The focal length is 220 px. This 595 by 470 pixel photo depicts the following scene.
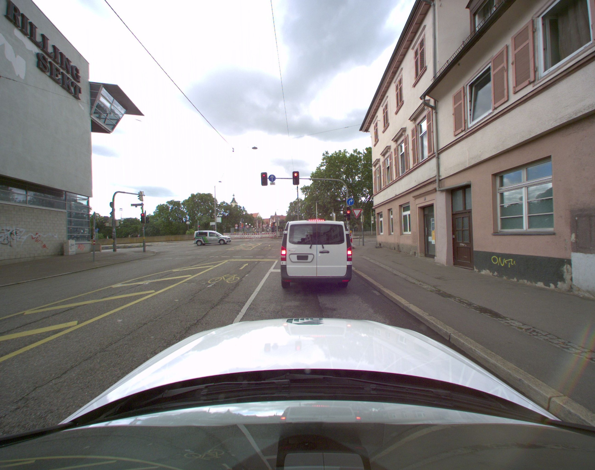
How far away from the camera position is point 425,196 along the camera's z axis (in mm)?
10263

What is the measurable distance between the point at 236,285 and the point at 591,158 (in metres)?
8.68

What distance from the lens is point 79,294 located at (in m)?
5.98

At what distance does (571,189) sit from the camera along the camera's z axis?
486 cm

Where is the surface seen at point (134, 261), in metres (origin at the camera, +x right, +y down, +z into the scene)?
(-10.66, 1.72, 14.20)

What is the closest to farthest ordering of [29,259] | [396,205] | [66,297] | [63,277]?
[66,297]
[63,277]
[396,205]
[29,259]

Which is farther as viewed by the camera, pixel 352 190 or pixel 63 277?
pixel 352 190

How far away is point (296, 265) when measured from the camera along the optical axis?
17.2 feet

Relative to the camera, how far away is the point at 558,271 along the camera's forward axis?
5.13 metres

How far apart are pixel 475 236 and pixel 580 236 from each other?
273 cm

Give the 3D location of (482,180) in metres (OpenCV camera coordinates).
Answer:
(5.79, -1.66, 7.11)

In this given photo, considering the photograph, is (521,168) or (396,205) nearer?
(521,168)

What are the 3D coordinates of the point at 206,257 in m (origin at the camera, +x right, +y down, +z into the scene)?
(-6.04, 1.48, 14.17)

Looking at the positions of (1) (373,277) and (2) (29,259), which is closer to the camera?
(1) (373,277)

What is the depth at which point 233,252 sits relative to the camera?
57.2ft

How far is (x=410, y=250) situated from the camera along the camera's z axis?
470 inches

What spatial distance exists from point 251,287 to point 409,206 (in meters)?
9.57

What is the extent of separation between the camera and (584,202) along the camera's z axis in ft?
15.3

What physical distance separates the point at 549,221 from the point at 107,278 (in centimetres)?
1384

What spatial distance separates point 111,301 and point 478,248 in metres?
10.6

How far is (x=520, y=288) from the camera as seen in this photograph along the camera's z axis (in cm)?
562

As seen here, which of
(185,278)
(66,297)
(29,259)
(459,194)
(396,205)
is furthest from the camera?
(29,259)

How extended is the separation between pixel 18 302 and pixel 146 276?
3.07m
